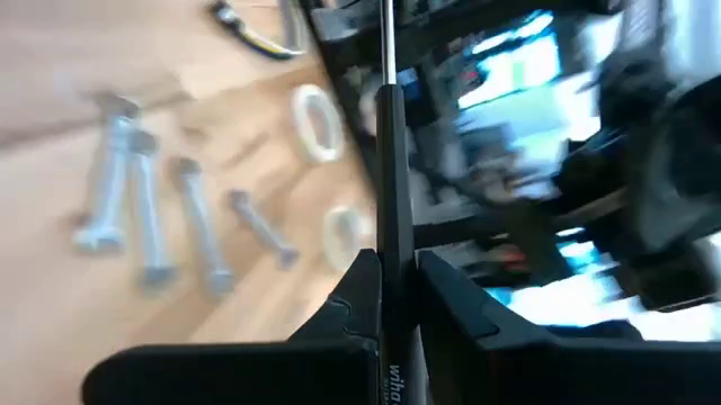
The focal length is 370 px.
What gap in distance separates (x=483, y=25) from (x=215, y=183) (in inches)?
16.85

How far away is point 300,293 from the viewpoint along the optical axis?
429 millimetres

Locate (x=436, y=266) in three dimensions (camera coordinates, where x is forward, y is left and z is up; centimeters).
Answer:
(9.1, -1.8, -1.5)

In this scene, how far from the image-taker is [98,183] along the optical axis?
0.248 metres

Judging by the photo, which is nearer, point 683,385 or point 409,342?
point 683,385

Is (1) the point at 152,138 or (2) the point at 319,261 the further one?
(2) the point at 319,261

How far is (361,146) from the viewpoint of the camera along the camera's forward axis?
2.171 feet

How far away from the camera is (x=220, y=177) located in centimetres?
35.3

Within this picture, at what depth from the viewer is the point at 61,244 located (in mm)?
221

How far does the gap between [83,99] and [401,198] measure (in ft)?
0.866

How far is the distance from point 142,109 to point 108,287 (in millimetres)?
141

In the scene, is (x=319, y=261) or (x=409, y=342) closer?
(x=409, y=342)

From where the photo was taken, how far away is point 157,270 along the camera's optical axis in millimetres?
274

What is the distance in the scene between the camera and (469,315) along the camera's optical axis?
2.61 inches

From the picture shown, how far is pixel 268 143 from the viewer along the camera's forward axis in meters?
0.434

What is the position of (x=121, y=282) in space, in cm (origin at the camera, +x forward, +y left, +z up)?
(24.9, 16.7, -5.3)

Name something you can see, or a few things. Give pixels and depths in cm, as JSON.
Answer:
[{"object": "screwdriver", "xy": [389, 169], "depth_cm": 10.4}]

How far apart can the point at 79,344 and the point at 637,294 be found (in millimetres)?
347
